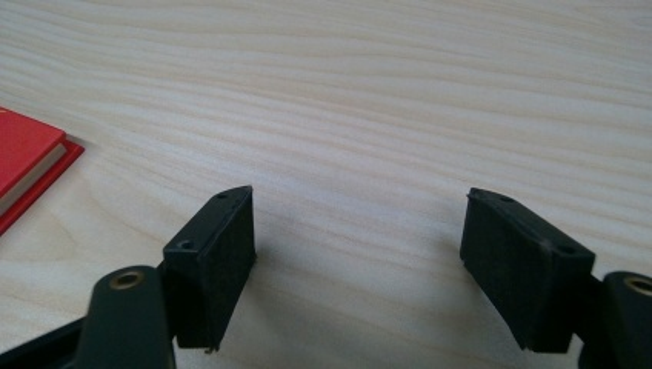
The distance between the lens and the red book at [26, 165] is eleven centimetres.
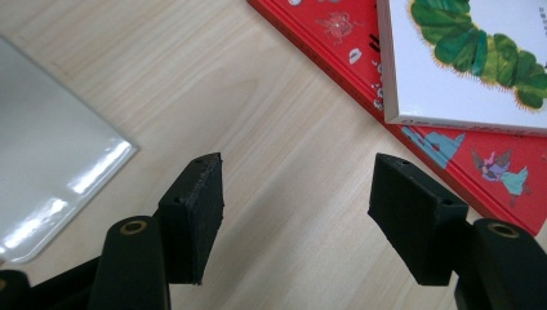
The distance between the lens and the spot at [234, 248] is sixteen centimetres.
